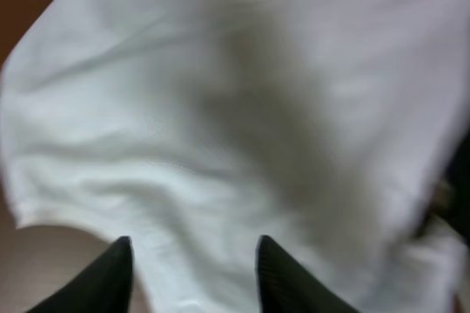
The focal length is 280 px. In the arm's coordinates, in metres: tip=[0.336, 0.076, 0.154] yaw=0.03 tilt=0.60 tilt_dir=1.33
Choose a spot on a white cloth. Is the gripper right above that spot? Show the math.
White cloth: pixel (212, 123)
Going straight down, the gripper lands at: (162, 219)
Offset right in the picture ~ 0.046 m
Offset up in the picture ~ 0.091 m
Picture right, in the arm's axes = (cos(yaw), sin(yaw)) = (cos(0.03), sin(0.03)) = (1.000, 0.030)
Picture up, in the arm's axes = (-sin(yaw), cos(yaw)) = (-0.030, 1.000)
Move = offset right * picture right + offset up * picture up = 0.046 * (1.000, 0.030) + 0.091 * (-0.030, 1.000) = (0.043, 0.092) m
Goal = tip + move = (0.336, 0.076) + (0.043, 0.092) = (0.379, 0.168) m
Length of the move = sqrt(0.043**2 + 0.092**2) = 0.102 m
Lined up (within 0.02 m)? 0.102 >= 0.02, so no
